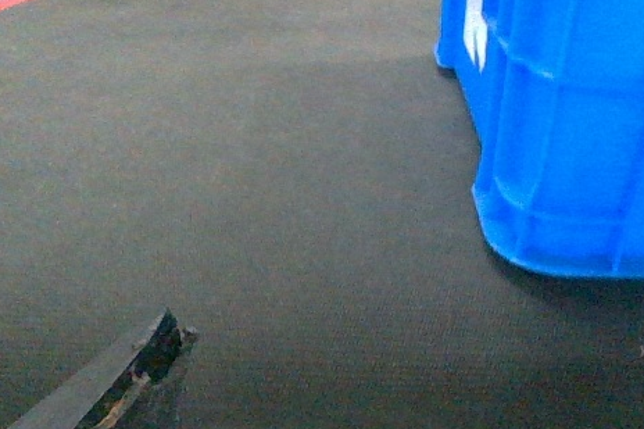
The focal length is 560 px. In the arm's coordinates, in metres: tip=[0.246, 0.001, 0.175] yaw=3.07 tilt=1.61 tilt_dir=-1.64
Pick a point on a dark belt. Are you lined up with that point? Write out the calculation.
Dark belt: at (186, 207)
Spot straight below the gripper: below the image
Gap right in the image: about -0.102 m
Gap up in the image: about 0.181 m
Image right, in the arm's axes = (cos(yaw), sin(yaw)) = (cos(3.07), sin(3.07)) = (-0.997, 0.072)
Image up, in the arm's axes = (-sin(yaw), cos(yaw)) = (-0.072, -0.997)
Move = gap right * image right + gap up * image up = -0.102 * (-0.997, 0.072) + 0.181 * (-0.072, -0.997) = (0.089, -0.188) m
Goal = tip + move = (0.246, 0.001) + (0.089, -0.188) = (0.335, -0.187) m
Distance to move = sqrt(0.089^2 + (-0.188)^2) = 0.208 m
Lined up (within 0.02 m)? 0.208 >= 0.02, so no
